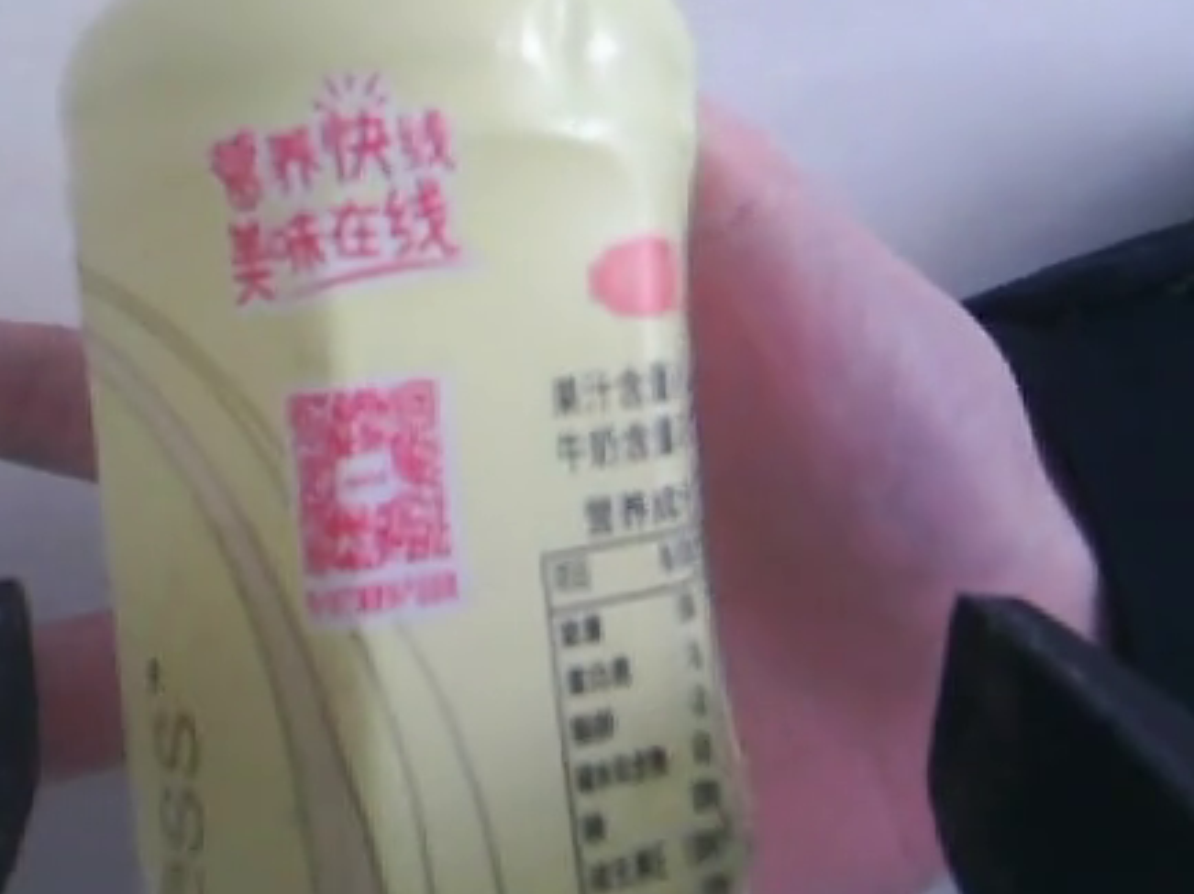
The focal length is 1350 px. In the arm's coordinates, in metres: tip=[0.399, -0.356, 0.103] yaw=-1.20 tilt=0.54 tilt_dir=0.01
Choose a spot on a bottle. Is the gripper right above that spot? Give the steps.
Bottle: pixel (381, 111)
Where the gripper would land: (509, 687)
Gap right in the picture ≈ -0.015 m
Gap up in the picture ≈ 0.043 m
Picture right, in the arm's axes = (cos(yaw), sin(yaw)) = (cos(-1.20), sin(-1.20)) = (0.362, -0.932)
Picture up, in the arm's axes = (-sin(yaw), cos(yaw)) = (0.932, 0.362)
Move = gap right × picture right + gap up × picture up = -0.015 × (0.362, -0.932) + 0.043 × (0.932, 0.362) = (0.035, 0.030) m
Target = tip + move = (0.399, -0.356) + (0.035, 0.030) = (0.434, -0.326) m
Length of the move = √(0.035² + 0.030²) = 0.046 m
Lined up (within 0.02 m)? 0.046 ≥ 0.02, so no
